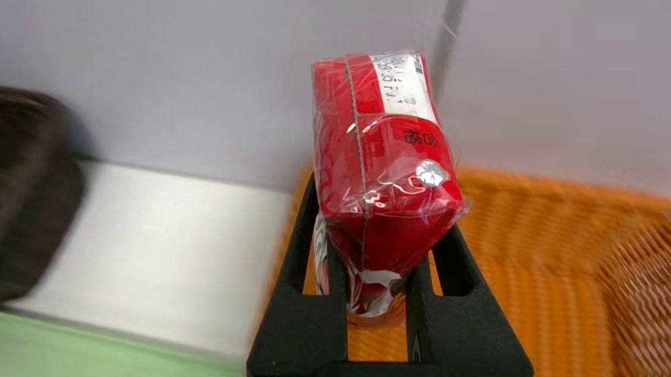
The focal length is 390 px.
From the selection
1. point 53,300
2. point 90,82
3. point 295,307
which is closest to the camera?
point 295,307

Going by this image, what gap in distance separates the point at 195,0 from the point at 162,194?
233mm

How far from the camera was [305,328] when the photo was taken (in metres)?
0.07

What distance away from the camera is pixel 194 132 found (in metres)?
0.34

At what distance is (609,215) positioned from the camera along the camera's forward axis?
29.6cm

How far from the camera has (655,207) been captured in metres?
0.28

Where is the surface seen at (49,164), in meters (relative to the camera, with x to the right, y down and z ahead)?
(-0.236, -0.020, 0.316)

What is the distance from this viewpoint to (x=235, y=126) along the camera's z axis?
32.1 cm

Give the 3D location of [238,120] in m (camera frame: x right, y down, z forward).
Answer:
(-0.079, -0.055, 0.314)

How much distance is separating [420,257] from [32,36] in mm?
327

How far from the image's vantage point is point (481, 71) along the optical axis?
23.0cm

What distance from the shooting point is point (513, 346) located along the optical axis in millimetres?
69

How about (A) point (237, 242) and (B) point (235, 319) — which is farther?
(A) point (237, 242)

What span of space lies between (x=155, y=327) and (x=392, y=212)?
32.9 cm

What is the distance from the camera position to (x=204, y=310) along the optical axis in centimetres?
33.6

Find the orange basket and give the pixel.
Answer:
(604, 284)

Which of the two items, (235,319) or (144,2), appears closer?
(144,2)

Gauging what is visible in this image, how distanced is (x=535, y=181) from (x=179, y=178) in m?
0.34

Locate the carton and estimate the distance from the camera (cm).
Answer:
(380, 164), 7.1 cm
